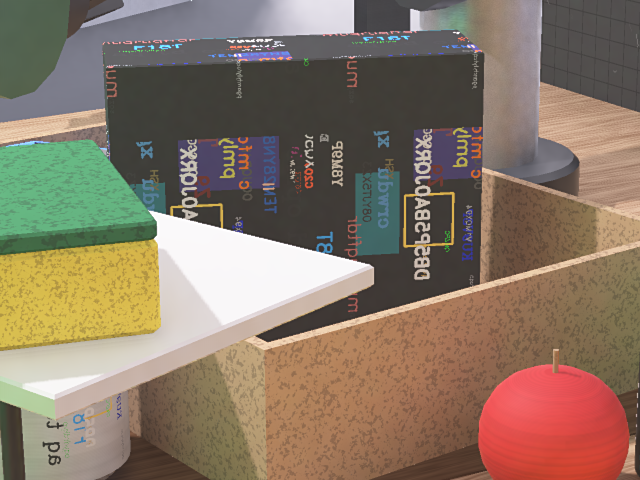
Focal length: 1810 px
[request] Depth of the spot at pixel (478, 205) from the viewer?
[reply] 36.7 inches.
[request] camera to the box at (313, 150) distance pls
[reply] 35.9 inches.
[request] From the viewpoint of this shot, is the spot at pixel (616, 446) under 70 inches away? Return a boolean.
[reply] True
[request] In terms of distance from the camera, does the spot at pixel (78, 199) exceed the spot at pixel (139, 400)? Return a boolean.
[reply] False
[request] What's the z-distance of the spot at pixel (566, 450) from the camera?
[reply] 29.3 inches.
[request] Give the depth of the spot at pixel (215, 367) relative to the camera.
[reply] 30.8 inches.
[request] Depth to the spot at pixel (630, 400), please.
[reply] 34.9 inches.
